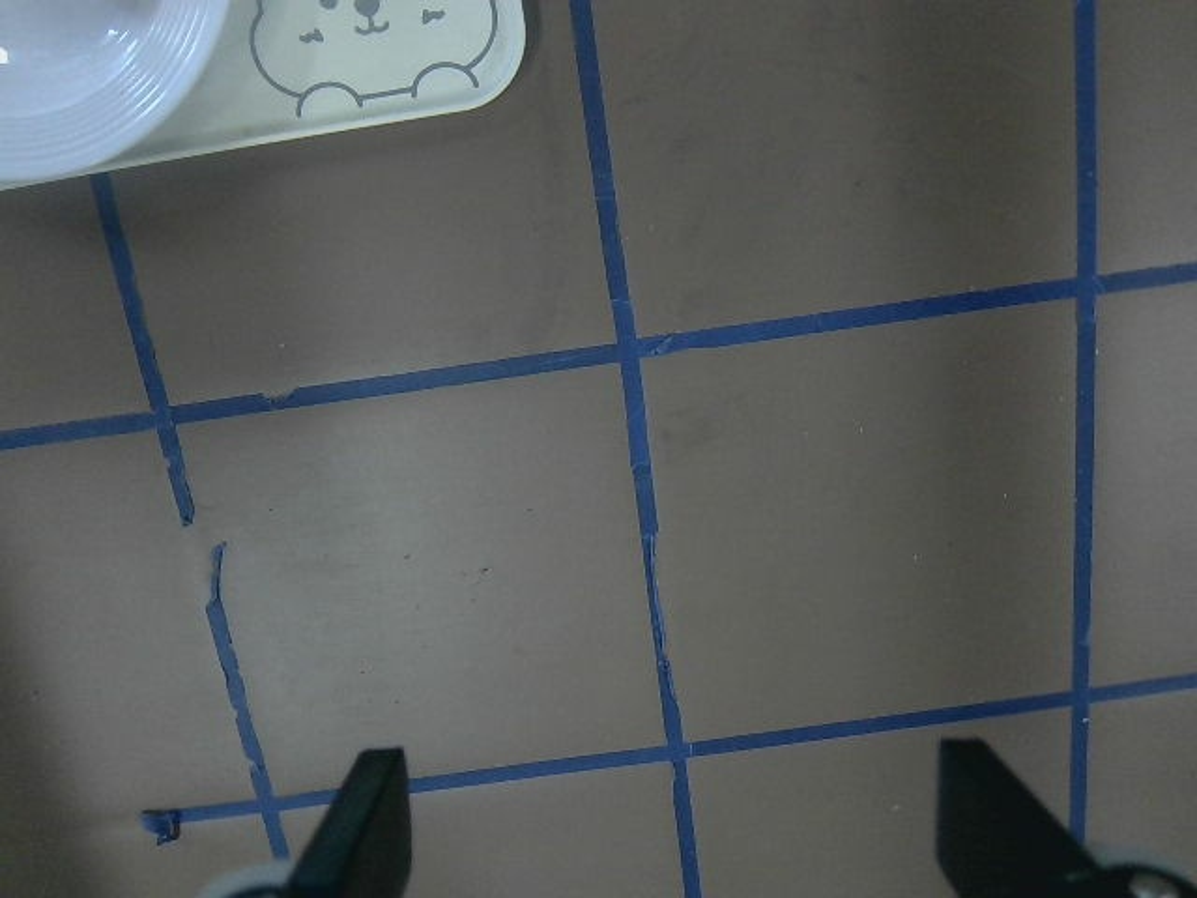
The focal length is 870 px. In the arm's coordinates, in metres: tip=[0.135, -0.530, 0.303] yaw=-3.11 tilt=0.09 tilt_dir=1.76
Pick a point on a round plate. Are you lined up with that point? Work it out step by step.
Round plate: pixel (94, 70)
Going straight down, the gripper lands at: (617, 443)
Offset right in the picture ≈ -0.244 m
Offset up in the picture ≈ 0.189 m
Picture right, in the arm's axes = (cos(yaw), sin(yaw)) = (cos(-3.11), sin(-3.11)) = (-1.000, -0.032)
Picture up, in the arm's axes = (-sin(yaw), cos(yaw)) = (0.032, -1.000)
Move = offset right · picture right + offset up · picture up = -0.244 · (-1.000, -0.032) + 0.189 · (0.032, -1.000) = (0.250, -0.181) m
New position = tip + move = (0.135, -0.530) + (0.250, -0.181) = (0.385, -0.711) m
Distance to move = √(0.250² + (-0.181)²) = 0.309 m
Lined up (within 0.02 m)? 0.309 ≥ 0.02, so no
